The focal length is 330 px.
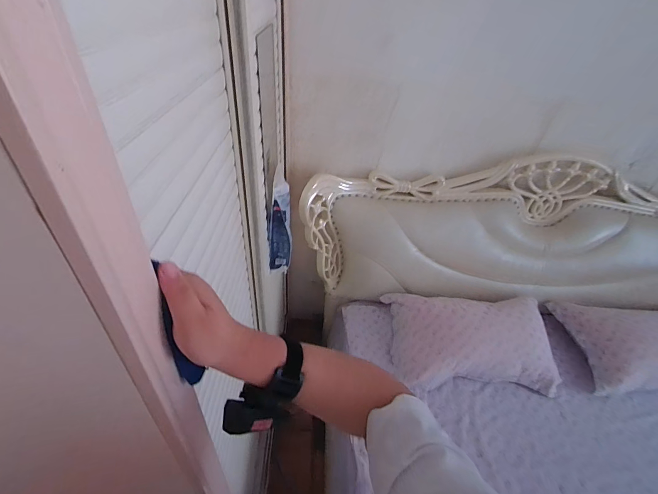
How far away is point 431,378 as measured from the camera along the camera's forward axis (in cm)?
128.2

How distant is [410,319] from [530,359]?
1.549 ft

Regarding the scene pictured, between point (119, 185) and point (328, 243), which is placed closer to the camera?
point (119, 185)

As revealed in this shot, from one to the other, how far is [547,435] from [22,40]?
63.71 inches

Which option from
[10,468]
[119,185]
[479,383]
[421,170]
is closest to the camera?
[119,185]

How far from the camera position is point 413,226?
5.239 feet

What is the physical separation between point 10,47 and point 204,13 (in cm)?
52.8

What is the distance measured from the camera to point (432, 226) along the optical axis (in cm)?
164.6

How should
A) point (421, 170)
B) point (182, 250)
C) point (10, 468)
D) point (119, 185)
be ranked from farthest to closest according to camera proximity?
point (421, 170)
point (10, 468)
point (182, 250)
point (119, 185)

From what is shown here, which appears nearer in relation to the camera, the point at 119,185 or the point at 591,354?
the point at 119,185

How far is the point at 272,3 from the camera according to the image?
3.430 ft

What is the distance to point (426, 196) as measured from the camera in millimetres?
1550

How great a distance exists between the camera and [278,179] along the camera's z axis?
1.090 meters

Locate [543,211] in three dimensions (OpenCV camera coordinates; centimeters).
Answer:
(105.0, -17.2, 162.0)

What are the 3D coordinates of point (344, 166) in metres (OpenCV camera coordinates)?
(0.069, -0.364, 1.506)

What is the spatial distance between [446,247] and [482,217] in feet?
0.734

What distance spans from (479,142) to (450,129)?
0.135 metres

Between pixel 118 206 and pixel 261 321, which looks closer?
pixel 118 206

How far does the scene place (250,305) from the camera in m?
1.094

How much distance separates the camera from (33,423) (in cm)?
80.7

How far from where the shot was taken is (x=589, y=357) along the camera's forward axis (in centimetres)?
132.9

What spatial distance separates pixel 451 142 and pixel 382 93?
35.9cm

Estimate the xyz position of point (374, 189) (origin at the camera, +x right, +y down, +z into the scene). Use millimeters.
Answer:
(212, -268, 1538)
